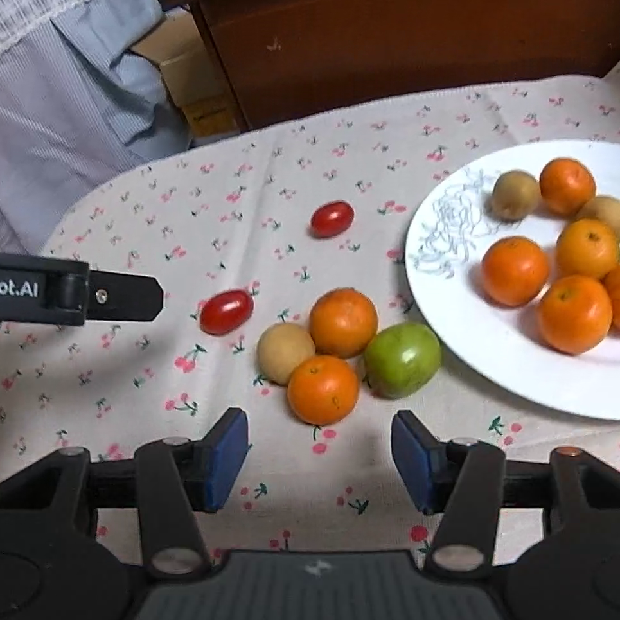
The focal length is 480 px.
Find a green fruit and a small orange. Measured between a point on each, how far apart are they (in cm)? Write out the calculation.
Green fruit: pixel (403, 355), depth ≈ 19.1 cm
Small orange: pixel (324, 384), depth ≈ 19.5 cm
Difference in the image plane ≈ 3.4 cm
Depth difference = 19.5 − 19.1 = 0.4 cm
Straight-line distance = √(difference in the image plane² + depth difference²) = √(3.4² + 0.4²) = 3.4 cm
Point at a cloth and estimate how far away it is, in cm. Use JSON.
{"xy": [214, 218], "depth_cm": 34.6}
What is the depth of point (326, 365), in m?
0.200
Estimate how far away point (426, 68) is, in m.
0.399
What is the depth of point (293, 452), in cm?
19.8
